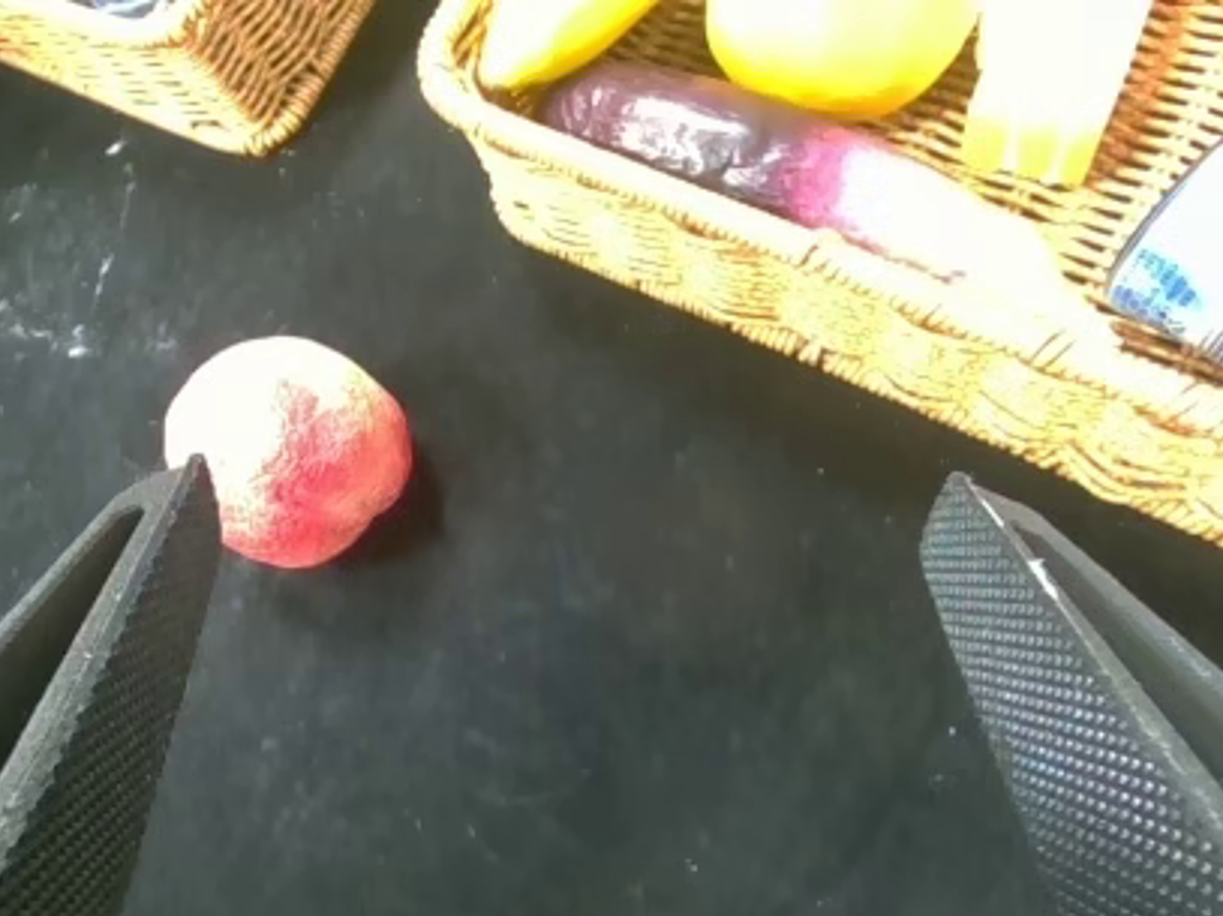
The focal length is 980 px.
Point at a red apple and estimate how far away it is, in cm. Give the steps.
Pixel: (286, 418)
Opposite edges: (202, 364), (366, 528)
Span in pixels = √((366 - 202)² + (528 - 364)²) = 232 px
Physical span ≈ 6.8 cm
Distance from the camera = focal length × physical span / span in pixels = 980 × 6.8 / 232 = 28.7 cm
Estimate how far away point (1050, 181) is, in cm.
26.5
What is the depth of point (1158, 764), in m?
0.07
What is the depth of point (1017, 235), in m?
0.24
